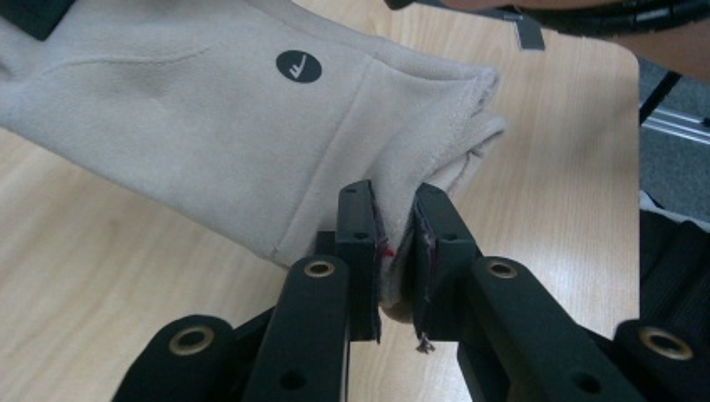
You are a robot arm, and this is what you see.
estimated 3D distance, point <550, 288> to point <479, 220> (cm): 6
range to point <679, 231> (cm): 29
point <432, 277> to point <27, 327> straight line (cm): 28
3D dist point <508, 39> to point <146, 310> (cm): 37
distance from camera to point <550, 288> (cm): 23
estimated depth of point <27, 327> (cm): 23
point <508, 39> farther than point <479, 220> by (cm): 9
